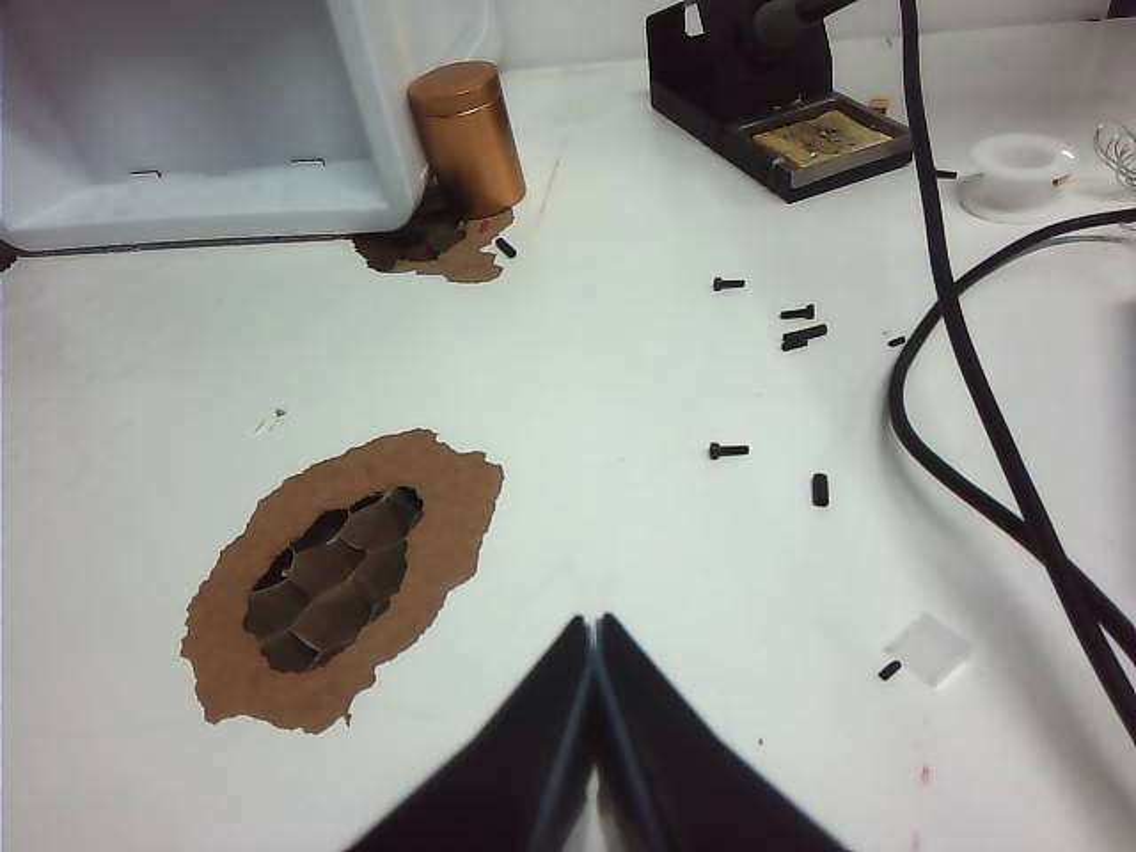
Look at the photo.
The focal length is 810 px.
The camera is 20.3 cm above the table.
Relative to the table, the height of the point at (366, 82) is 7.7 cm.
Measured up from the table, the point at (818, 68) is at 3.4 cm.
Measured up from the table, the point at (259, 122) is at 4.6 cm.
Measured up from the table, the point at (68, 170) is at 2.7 cm.
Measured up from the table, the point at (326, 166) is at 2.1 cm.
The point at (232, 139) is 3.7 cm above the table.
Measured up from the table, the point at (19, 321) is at 0.0 cm.
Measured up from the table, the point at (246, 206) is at 1.7 cm.
